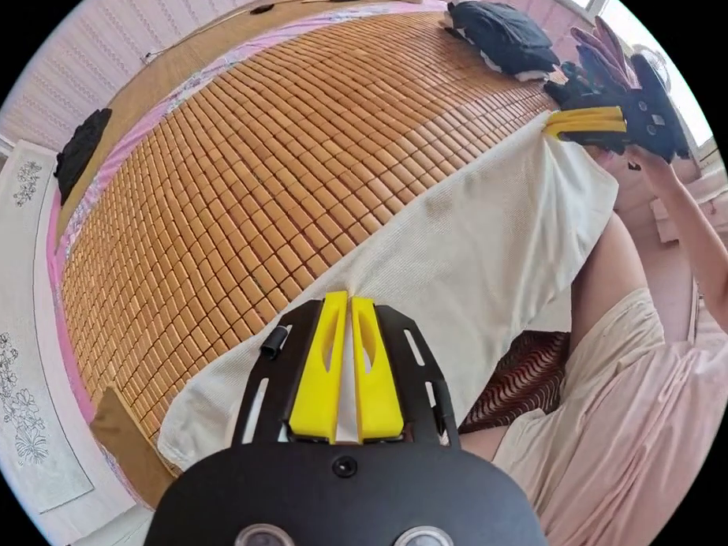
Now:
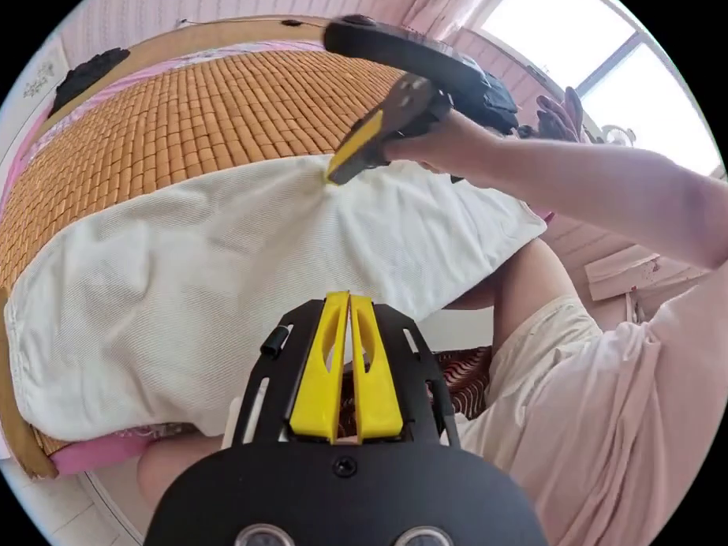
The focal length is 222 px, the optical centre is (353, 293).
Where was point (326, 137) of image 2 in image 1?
[374, 154]
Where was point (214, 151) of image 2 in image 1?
[267, 214]
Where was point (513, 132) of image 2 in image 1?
[556, 69]
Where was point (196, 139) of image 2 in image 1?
[241, 202]
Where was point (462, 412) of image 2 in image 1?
[540, 406]
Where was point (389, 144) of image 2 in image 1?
moved
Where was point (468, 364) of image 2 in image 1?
[547, 354]
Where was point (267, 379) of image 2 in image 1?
on the gripper
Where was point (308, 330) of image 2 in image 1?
on the gripper
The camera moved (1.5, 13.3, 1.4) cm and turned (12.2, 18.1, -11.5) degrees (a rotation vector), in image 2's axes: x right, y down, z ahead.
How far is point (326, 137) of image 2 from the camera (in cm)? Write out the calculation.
Same point in image 1: (374, 154)
Lens distortion: too large to triangulate
Depth by eye ≈ 34.8 cm
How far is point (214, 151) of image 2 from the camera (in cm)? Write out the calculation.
Same point in image 1: (267, 214)
Lens distortion: too large to triangulate
Depth by eye ≈ 27.0 cm
